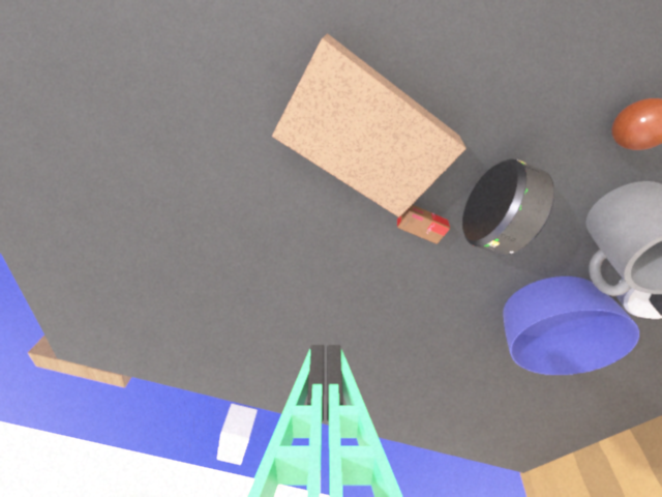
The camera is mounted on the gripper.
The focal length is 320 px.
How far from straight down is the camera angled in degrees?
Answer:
40
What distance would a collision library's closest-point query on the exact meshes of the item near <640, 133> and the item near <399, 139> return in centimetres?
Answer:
12.1
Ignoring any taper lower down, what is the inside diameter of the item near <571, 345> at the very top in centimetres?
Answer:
13.2
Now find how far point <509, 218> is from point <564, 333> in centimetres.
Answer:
30.8
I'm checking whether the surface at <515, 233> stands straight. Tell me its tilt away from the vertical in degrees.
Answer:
90
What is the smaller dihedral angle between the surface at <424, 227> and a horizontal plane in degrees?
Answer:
0
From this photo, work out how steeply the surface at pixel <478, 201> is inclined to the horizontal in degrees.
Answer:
90
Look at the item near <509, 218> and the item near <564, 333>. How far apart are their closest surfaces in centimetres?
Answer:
11.9
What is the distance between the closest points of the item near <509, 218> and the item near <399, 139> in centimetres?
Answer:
4.2
